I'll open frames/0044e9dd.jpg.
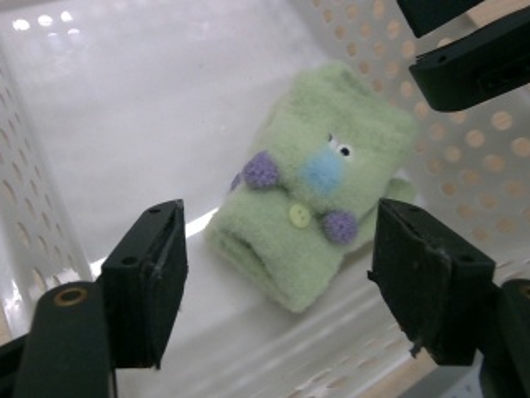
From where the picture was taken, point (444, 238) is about 0.078 m away.
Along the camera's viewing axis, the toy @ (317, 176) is 0.164 m out.
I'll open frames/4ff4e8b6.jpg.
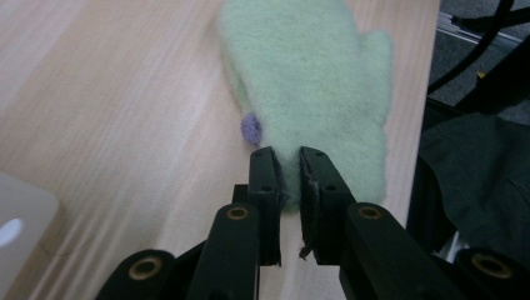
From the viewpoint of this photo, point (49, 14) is 0.139 m away.
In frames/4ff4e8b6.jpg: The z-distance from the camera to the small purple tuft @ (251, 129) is 0.105 m.
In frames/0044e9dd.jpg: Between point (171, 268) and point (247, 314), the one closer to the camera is point (171, 268).
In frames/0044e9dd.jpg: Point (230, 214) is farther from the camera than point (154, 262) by 0.082 m.
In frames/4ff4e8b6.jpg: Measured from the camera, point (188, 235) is 0.114 m away.
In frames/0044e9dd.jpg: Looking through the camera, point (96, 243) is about 0.177 m away.
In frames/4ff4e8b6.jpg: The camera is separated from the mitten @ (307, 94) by 0.103 m.
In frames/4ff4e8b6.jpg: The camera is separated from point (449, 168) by 0.231 m.
